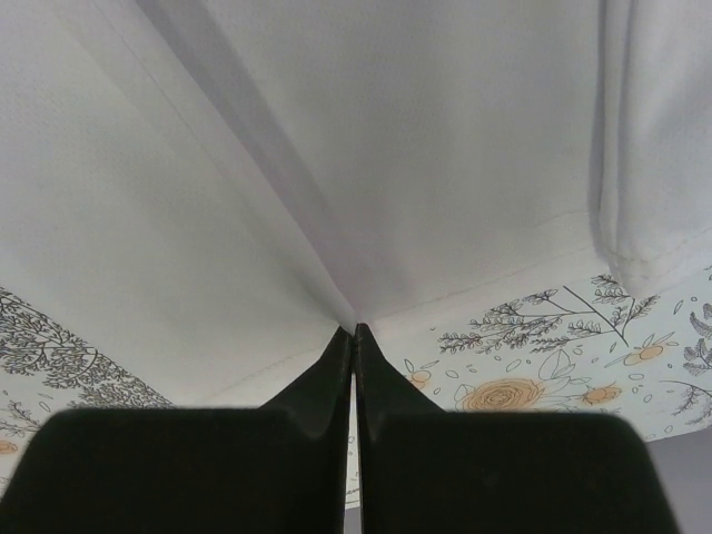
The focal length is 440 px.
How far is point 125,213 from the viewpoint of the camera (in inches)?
4.73

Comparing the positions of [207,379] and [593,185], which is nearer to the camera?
[593,185]

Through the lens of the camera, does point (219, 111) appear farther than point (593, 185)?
No

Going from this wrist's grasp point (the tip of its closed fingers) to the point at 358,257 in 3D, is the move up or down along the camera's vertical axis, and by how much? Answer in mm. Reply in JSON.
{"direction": "up", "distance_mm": 24}

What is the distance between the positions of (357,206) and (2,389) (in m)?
0.167

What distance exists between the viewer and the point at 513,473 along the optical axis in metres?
0.030

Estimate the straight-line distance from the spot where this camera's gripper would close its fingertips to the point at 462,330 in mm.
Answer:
50

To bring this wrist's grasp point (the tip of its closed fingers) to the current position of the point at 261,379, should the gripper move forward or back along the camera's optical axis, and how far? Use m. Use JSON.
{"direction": "forward", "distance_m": 0.036}

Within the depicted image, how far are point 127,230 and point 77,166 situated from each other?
22mm

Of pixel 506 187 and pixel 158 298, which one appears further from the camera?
pixel 158 298

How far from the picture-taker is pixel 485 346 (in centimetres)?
18.4

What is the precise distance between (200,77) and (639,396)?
25.3 cm

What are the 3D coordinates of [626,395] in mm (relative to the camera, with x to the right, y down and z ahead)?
(143, 65, 229)

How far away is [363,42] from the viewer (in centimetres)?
9.4

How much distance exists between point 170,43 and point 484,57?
0.225ft

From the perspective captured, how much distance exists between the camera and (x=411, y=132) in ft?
0.363

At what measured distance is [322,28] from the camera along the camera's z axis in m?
0.092

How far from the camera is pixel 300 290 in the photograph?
148mm

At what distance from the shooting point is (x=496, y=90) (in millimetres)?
105

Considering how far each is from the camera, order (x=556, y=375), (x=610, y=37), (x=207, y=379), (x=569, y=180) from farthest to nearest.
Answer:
(x=556, y=375)
(x=207, y=379)
(x=569, y=180)
(x=610, y=37)

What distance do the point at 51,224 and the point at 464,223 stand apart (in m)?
0.119

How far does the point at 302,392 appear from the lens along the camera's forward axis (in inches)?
3.35

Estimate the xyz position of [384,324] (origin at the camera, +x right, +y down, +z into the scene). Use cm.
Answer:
(1.1, 2.0, 16.5)

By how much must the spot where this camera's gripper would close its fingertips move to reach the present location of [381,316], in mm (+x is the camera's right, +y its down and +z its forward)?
(10, -3, 12)

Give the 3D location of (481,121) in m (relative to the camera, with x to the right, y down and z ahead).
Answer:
(0.032, -0.038, 0.110)

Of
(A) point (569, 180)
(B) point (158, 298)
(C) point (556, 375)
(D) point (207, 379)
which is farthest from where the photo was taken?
(C) point (556, 375)

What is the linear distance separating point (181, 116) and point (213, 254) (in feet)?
0.145
